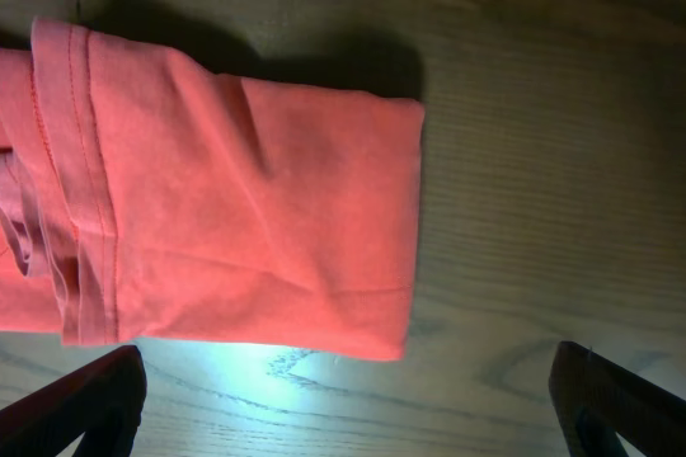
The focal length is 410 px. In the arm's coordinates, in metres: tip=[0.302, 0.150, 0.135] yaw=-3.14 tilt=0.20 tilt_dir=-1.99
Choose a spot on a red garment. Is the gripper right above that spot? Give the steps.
Red garment: at (202, 192)
Spot straight below the gripper: (327, 244)
Offset right in the image ≈ -0.057 m
Offset up in the image ≈ 0.025 m
Image right, in the arm's axes = (cos(yaw), sin(yaw)) = (cos(-3.14), sin(-3.14)) = (-1.000, -0.002)
Image up, in the arm's axes = (-sin(yaw), cos(yaw)) = (0.002, -1.000)
Move = offset right × image right + offset up × image up = -0.057 × (-1.000, -0.002) + 0.025 × (0.002, -1.000) = (0.057, -0.025) m
New position = tip + move = (0.302, 0.150) + (0.057, -0.025) = (0.359, 0.125) m
Length of the move = √(0.057² + (-0.025)²) = 0.062 m
Lined up (within 0.02 m)? 0.062 ≥ 0.02, so no
